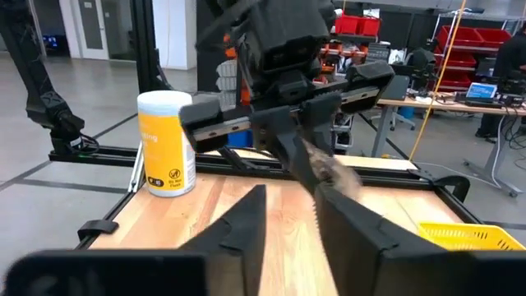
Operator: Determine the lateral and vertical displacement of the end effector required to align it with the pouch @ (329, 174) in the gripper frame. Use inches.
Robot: You'd move 1.5 in to the right and 1.3 in down.
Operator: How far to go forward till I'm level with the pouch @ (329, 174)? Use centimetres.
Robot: About 8.6 cm.
